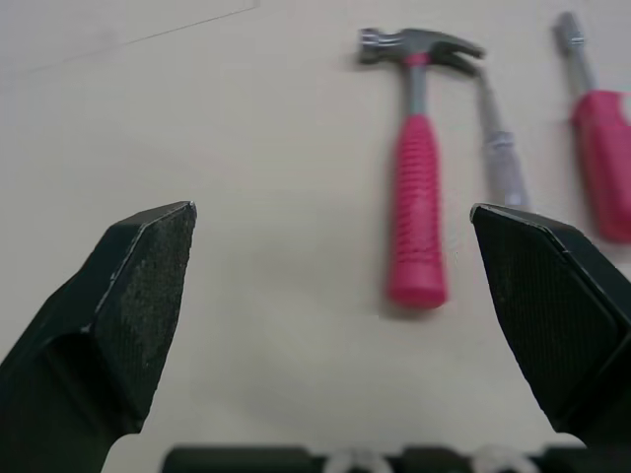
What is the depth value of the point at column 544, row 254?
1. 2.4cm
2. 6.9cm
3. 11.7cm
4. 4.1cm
2
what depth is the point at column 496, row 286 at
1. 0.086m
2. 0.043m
1
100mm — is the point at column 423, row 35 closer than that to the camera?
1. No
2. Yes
1
